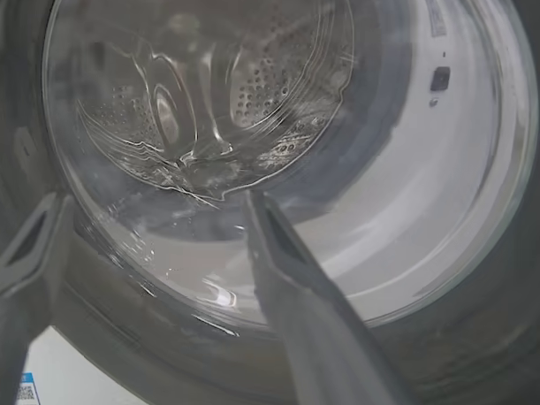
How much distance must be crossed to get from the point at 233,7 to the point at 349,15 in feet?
0.344

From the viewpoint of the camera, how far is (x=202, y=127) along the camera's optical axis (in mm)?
446

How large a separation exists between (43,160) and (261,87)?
221 millimetres

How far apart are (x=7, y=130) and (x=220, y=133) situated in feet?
0.687

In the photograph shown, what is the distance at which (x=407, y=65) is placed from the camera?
1.424ft

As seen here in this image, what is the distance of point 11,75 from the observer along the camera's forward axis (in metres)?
0.313

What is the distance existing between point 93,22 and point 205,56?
10.9 cm

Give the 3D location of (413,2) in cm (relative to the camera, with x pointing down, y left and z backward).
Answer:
(-17.2, -12.1, -40.0)

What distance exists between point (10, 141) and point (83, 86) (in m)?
0.087

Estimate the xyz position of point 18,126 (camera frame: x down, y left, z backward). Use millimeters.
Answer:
(-64, 211, -333)

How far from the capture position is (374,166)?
477 mm

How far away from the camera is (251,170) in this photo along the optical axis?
0.482 metres

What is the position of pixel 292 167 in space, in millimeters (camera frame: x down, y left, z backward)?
(-38, -23, -490)

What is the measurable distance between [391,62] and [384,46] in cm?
1.7

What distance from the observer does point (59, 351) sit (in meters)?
0.484

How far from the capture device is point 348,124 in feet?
1.541

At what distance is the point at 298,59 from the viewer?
0.431 m

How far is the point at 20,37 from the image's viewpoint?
30.5cm
